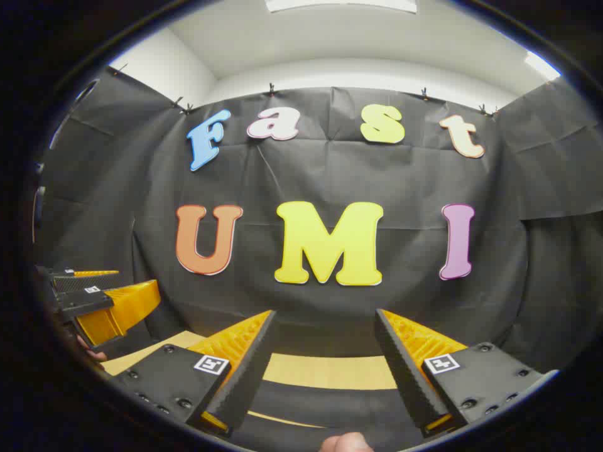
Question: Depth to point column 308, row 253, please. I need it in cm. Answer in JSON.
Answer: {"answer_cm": 65.0}

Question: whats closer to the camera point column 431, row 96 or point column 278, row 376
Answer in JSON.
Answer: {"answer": "point column 278, row 376"}

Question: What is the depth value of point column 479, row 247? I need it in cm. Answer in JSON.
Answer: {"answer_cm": 56.1}

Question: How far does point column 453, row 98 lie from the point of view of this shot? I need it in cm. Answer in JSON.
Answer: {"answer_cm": 73.0}

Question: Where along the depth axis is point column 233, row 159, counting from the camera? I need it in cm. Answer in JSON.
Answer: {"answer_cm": 77.2}

